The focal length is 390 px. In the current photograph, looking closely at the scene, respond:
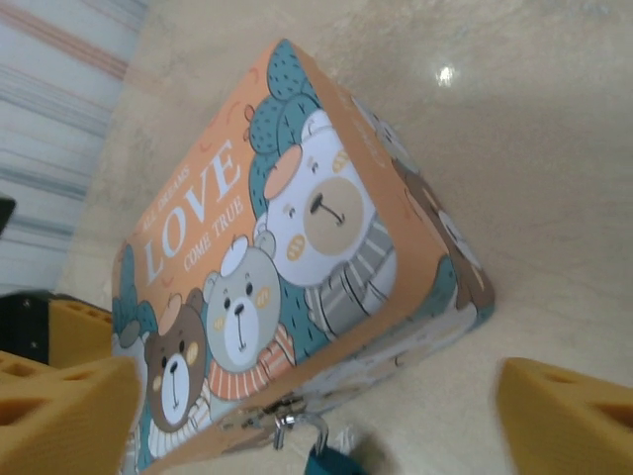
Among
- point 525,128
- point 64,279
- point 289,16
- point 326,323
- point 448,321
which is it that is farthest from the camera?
point 64,279

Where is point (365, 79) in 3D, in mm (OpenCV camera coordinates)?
(30, -90, 225)

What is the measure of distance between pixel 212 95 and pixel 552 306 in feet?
1.103

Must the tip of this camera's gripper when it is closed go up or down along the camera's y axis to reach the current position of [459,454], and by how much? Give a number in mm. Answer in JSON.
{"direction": "down", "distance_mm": 48}

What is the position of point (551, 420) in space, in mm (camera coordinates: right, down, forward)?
(46, 36, 74)

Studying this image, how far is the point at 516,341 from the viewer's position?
5.46 inches

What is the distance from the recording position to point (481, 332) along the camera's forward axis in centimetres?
14.8

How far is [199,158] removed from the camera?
18.7 cm

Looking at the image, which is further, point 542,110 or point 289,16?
point 289,16

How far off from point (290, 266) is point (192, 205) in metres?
0.080

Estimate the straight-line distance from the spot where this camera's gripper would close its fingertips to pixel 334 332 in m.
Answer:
0.014

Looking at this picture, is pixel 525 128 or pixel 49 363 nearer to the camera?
pixel 525 128

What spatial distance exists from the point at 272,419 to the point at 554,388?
4.19 inches

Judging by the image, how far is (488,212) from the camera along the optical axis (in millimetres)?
156

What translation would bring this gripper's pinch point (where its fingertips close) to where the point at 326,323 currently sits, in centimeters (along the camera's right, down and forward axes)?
(0.3, -1.0, 1.3)

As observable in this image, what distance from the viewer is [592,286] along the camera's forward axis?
0.414 ft

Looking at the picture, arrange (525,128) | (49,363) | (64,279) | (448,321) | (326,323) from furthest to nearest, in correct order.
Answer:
(64,279), (49,363), (525,128), (448,321), (326,323)

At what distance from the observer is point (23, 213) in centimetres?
63.2

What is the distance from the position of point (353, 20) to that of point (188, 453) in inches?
9.96

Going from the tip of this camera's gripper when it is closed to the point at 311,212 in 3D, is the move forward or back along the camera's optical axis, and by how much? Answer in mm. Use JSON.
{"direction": "forward", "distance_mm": 28}

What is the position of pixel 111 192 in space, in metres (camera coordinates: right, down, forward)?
(-0.277, -0.058, 0.529)

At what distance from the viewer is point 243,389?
0.126m

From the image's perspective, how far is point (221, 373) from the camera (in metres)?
0.136

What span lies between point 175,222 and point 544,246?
159mm

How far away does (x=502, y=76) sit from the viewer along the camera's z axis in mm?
165

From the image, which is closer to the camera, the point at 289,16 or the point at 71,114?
the point at 289,16

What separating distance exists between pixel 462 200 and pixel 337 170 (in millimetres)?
74
